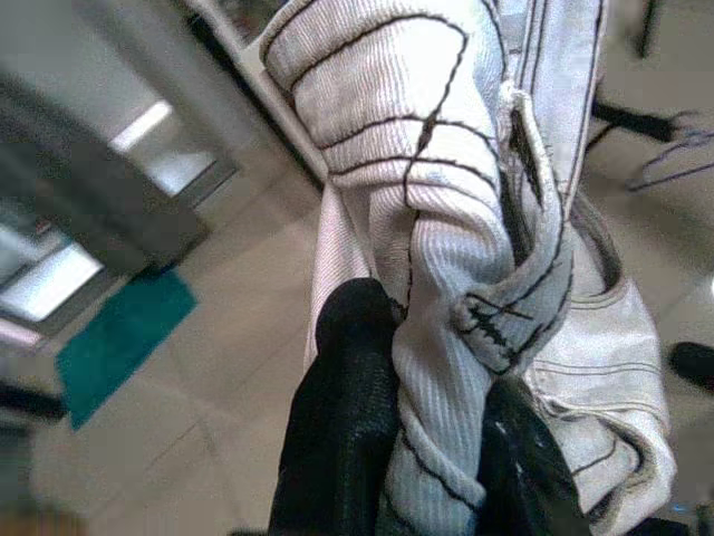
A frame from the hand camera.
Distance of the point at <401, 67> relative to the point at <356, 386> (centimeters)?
4.7

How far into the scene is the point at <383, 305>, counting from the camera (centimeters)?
7.2

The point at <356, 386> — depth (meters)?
0.061

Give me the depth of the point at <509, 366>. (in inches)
2.5

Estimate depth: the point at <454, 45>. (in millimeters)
68

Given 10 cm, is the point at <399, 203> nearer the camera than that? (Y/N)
Y

